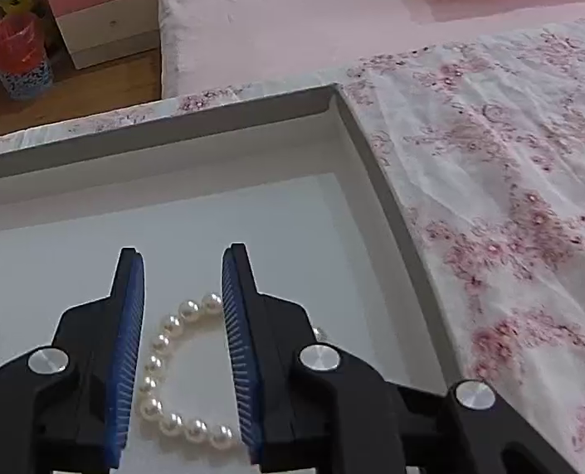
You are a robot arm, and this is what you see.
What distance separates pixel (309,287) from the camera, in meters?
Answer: 0.210
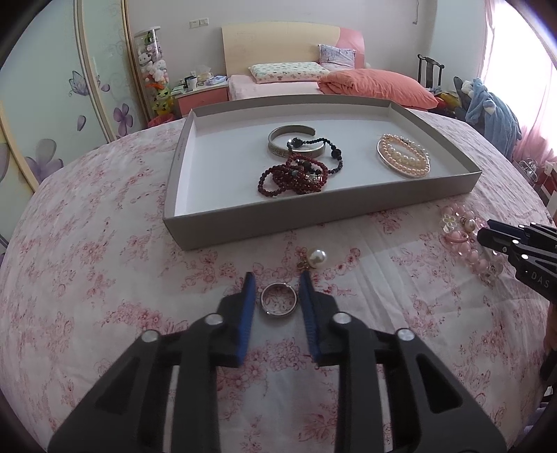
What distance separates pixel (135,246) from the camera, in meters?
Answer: 0.144
